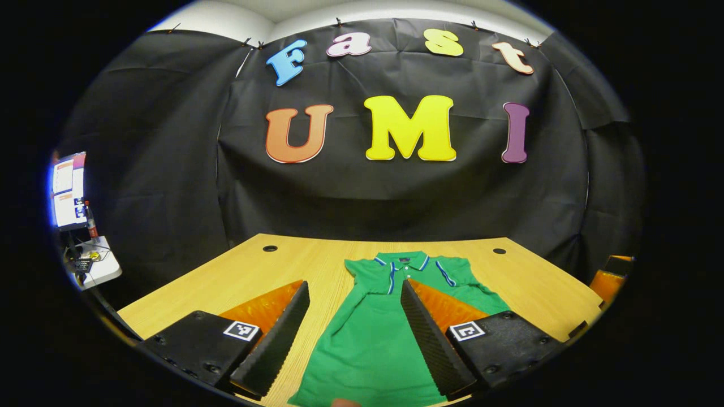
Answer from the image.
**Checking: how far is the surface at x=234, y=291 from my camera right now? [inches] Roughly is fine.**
about 12 in

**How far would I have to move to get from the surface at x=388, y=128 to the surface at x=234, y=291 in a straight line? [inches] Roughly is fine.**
about 31 in

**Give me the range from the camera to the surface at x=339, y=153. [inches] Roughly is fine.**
about 27 in

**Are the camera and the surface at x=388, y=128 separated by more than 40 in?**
no

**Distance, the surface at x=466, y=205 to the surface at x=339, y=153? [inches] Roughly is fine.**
about 23 in

